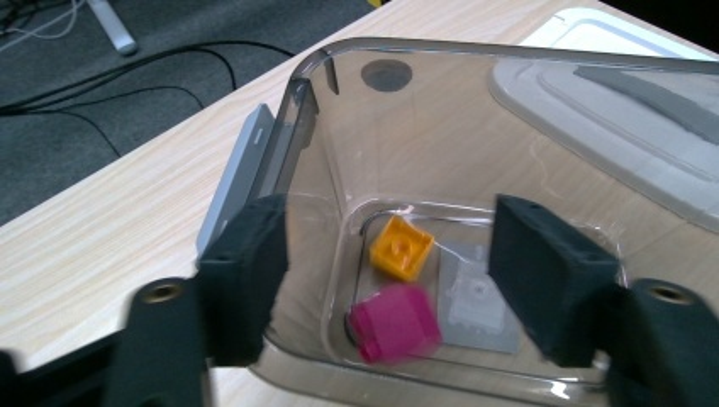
- Would a ruler show the orange brick at 401,248 as wider than 8.3cm? (yes/no)
- No
- Which sits closer to the camera, the magenta brick at 395,324 or the bin, in this frame?
- The bin
- Tell me the distance from the viewpoint to the orange brick at 401,248. Use cm.
- 24.1cm
